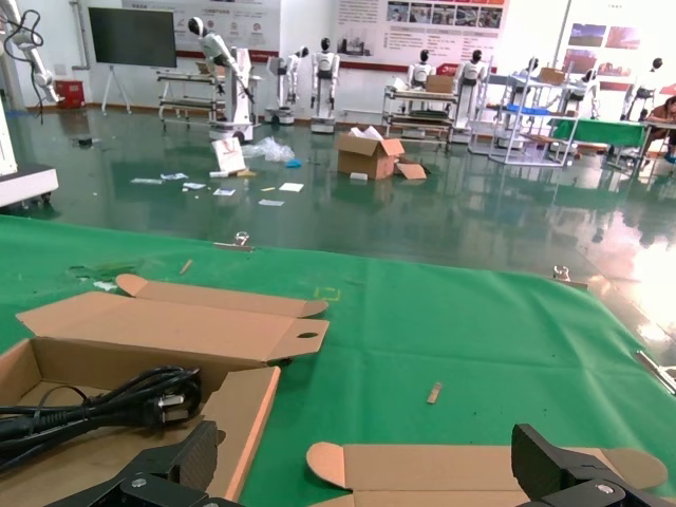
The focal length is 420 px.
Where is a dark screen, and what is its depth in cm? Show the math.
Pixel: (132, 36)
Opposite edges: (92, 35), (175, 40)
Span in the image = sqrt((175 - 92)^2 + (40 - 35)^2) = 83 px
Real span ≈ 97.5 cm
Distance from the camera = focal length * real span / span in the image = 420 * 97.5 / 83 = 493.4 cm
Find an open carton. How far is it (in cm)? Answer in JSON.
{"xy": [369, 157], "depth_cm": 372.0}
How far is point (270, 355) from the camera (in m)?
0.403
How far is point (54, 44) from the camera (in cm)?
455.4
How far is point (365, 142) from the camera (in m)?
3.679
